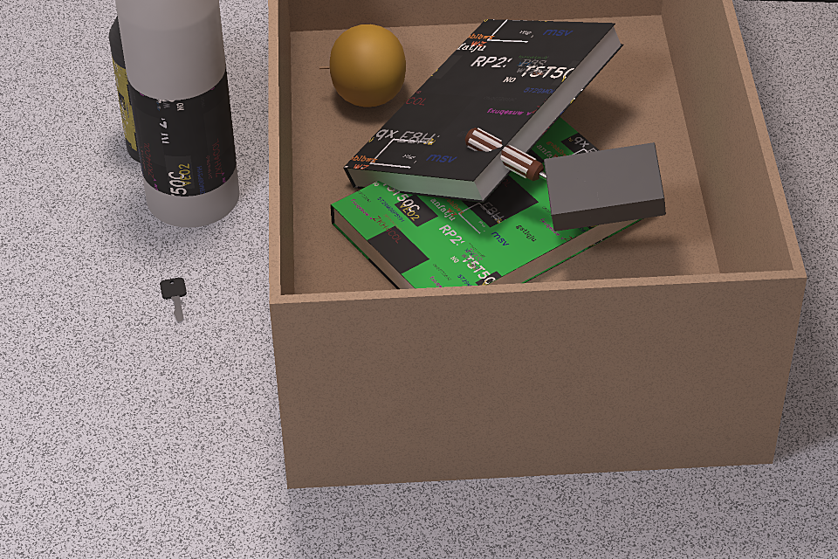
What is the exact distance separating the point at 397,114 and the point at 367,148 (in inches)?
2.04

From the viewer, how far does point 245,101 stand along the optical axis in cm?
194.1

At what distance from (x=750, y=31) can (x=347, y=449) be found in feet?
2.321

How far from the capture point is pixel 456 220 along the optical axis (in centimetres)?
177.9

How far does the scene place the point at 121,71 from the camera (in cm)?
180.2

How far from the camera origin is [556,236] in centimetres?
176.3

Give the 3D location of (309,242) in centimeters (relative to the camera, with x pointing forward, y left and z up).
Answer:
(179.8, 10.1, 3.4)

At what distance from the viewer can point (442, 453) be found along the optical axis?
5.187 feet

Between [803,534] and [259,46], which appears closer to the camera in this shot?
[803,534]

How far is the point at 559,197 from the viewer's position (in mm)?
1708

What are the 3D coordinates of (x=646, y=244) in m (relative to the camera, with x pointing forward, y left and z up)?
(1.790, -0.208, 0.032)

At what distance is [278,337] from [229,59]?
587 millimetres

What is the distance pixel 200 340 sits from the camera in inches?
67.67

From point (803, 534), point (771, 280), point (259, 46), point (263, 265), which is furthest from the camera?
point (259, 46)

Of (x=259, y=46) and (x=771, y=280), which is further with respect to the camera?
(x=259, y=46)

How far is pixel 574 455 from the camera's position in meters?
1.592

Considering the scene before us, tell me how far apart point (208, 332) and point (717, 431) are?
45.7 cm

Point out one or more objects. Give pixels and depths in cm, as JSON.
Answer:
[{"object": "book", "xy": [490, 96], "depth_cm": 182.9}, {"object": "screwdriver", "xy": [508, 155], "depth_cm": 174.8}]
